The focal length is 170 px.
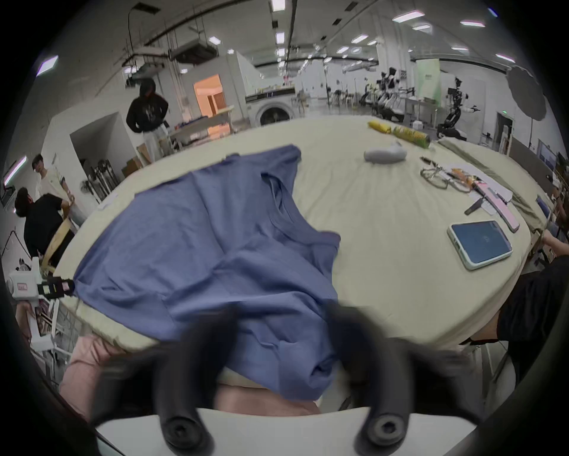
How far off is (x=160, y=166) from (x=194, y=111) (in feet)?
21.947

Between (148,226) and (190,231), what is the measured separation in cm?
16.8

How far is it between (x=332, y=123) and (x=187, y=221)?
0.786 metres

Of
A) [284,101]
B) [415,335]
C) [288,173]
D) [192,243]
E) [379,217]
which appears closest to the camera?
[415,335]

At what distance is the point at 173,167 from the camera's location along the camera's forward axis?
2.174 feet

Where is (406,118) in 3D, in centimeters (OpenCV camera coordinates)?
(363.6, -328.3, 345.6)

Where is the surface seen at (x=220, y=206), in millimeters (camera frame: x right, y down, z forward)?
(-121, -42, 302)

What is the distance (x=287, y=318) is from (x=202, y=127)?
2132 mm

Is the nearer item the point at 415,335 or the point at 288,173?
the point at 415,335

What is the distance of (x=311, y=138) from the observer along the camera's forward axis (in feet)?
1.762

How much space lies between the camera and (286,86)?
1.456 m

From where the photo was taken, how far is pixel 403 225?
7.89 inches

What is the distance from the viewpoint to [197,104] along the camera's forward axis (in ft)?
16.137

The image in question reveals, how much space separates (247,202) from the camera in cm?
29.8

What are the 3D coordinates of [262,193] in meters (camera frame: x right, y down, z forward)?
(-0.042, -0.065, 0.311)

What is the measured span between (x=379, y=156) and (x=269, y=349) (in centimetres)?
42.2

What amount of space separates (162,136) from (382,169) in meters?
2.363

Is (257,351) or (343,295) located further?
(343,295)

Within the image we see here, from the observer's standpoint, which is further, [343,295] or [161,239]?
[161,239]

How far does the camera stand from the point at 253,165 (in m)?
0.397

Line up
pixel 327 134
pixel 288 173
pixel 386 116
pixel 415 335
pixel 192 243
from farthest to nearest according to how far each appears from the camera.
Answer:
1. pixel 386 116
2. pixel 327 134
3. pixel 288 173
4. pixel 192 243
5. pixel 415 335

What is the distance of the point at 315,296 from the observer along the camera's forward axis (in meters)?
0.150

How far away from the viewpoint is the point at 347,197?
266 millimetres
